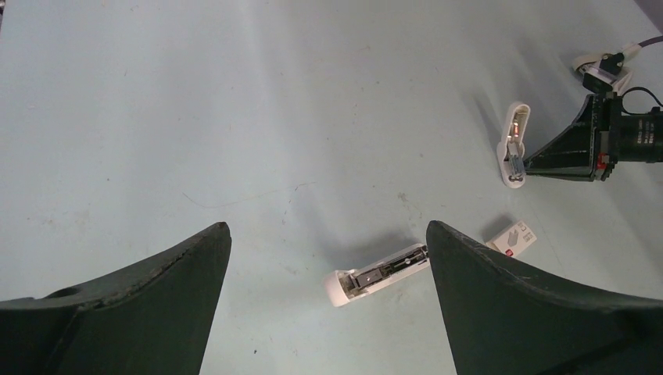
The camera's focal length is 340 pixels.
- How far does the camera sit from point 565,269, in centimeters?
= 42.3
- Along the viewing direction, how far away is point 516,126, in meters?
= 0.454
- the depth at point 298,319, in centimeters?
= 36.8
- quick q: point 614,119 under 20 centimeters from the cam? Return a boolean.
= false
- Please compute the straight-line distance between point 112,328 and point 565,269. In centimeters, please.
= 49.7
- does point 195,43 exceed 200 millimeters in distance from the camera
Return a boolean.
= true
